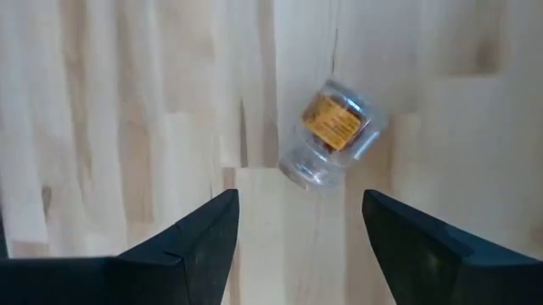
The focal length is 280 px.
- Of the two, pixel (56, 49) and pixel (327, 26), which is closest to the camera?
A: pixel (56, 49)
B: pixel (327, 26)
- B
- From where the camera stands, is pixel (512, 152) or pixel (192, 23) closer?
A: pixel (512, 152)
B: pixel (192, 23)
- A
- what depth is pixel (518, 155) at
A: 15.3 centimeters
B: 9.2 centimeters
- A
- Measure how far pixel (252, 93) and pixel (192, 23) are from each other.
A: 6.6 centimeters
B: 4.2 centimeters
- A
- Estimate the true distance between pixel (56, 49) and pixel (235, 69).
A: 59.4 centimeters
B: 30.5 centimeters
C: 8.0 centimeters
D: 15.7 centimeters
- D
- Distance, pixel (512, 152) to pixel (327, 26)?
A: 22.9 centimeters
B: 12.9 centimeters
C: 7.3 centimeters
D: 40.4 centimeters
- B
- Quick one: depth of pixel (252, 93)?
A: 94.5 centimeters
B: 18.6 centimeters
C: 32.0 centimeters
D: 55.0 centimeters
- B
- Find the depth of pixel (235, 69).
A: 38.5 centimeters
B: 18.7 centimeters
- B
